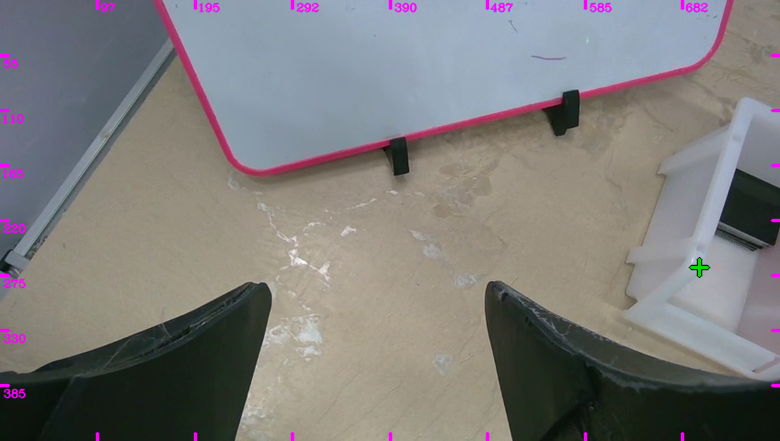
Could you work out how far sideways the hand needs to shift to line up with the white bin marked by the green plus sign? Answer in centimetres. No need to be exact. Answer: Lining my fingers up with the white bin marked by the green plus sign takes a sideways move of 21 centimeters right.
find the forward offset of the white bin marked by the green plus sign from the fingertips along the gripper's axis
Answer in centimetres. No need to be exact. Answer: The approach depth from the fingertips to the white bin marked by the green plus sign is about 7 centimeters.
